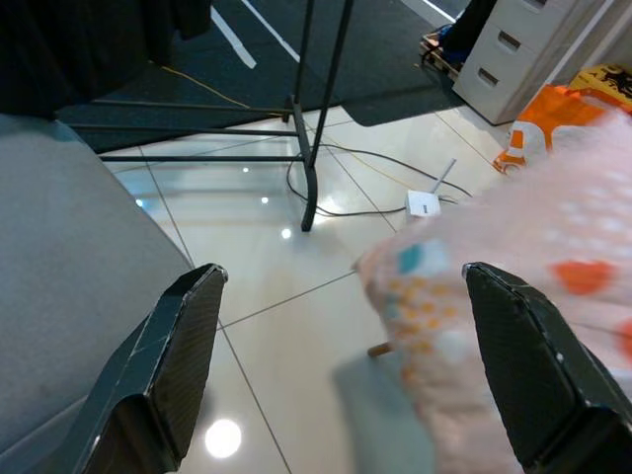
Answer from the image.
closest to lens, the spot at pixel (158, 436) or the spot at pixel (28, 162)	the spot at pixel (158, 436)
camera range to the spot at pixel (434, 62)	70.1 in
depth to the spot at pixel (461, 175)	54.1 in
measured depth of the spot at pixel (473, 134)	60.4 in
depth gap the spot at pixel (253, 240) vs the spot at pixel (591, 434)	38.8 in
